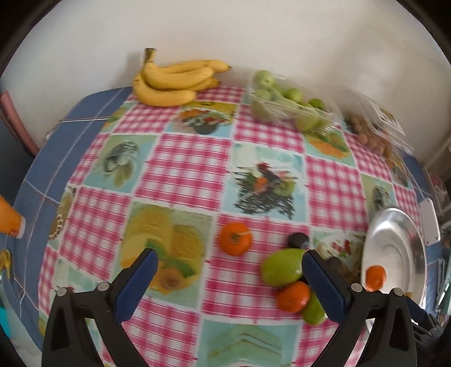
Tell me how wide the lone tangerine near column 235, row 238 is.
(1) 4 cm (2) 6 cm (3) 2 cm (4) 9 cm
(1) 4 cm
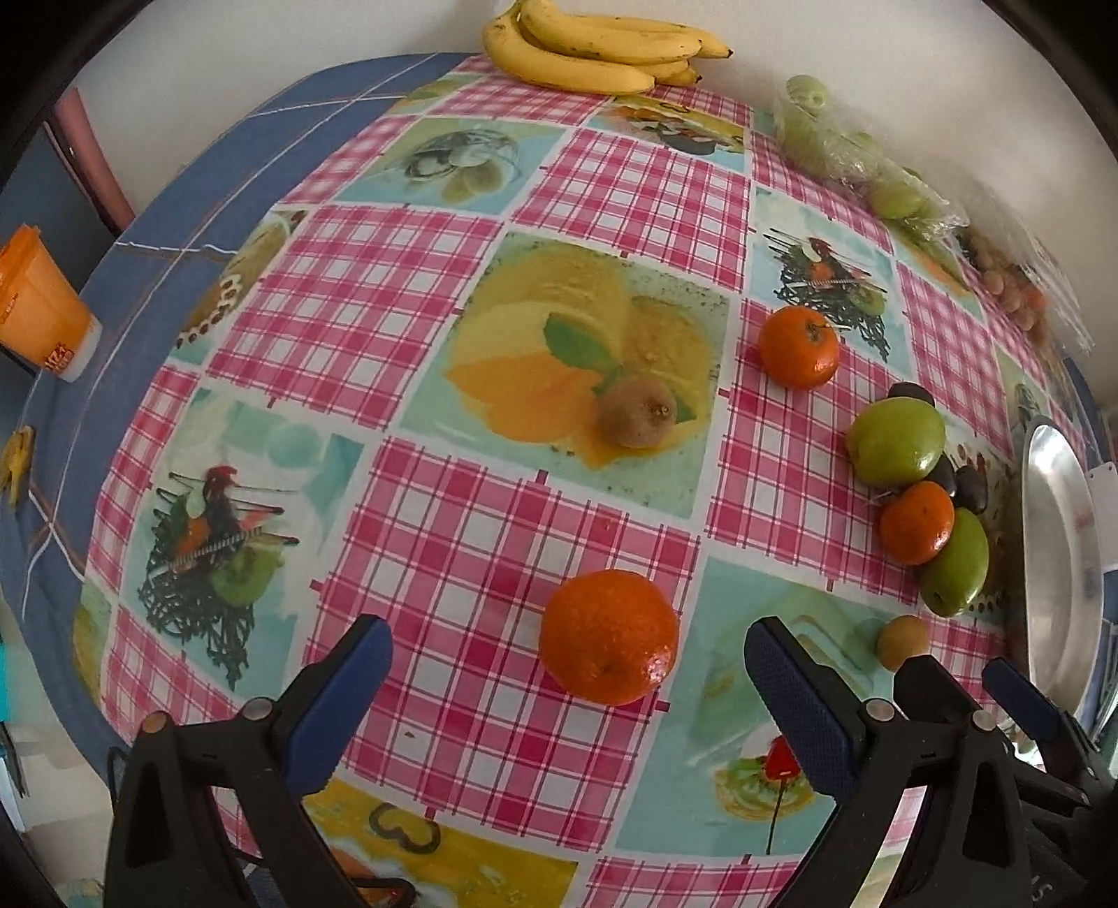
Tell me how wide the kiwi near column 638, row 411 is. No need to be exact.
3 cm
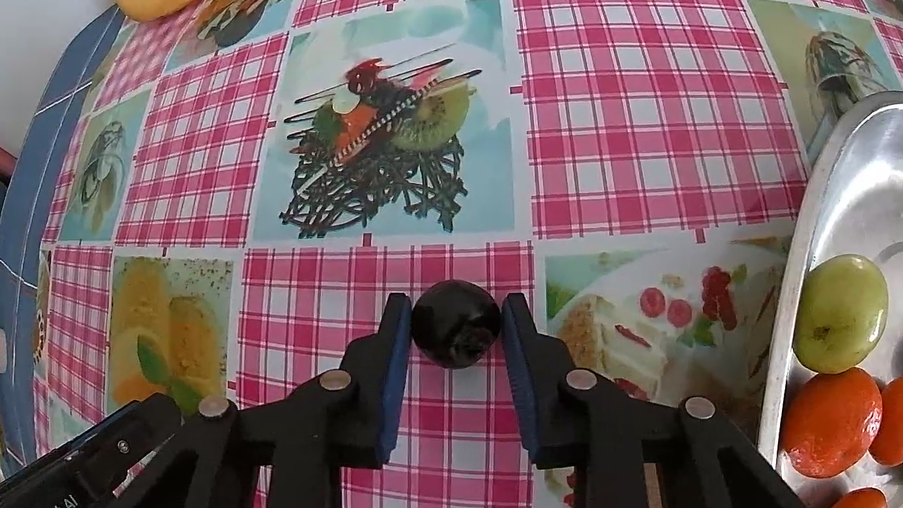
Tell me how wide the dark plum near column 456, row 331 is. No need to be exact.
3 cm
